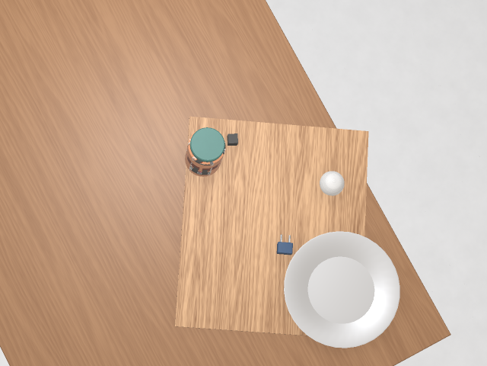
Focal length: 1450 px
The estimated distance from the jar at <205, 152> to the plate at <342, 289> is 0.45 m.
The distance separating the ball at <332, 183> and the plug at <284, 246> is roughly 0.18 m.
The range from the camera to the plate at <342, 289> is 3.29 m.
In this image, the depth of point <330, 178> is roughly 3.29 m.
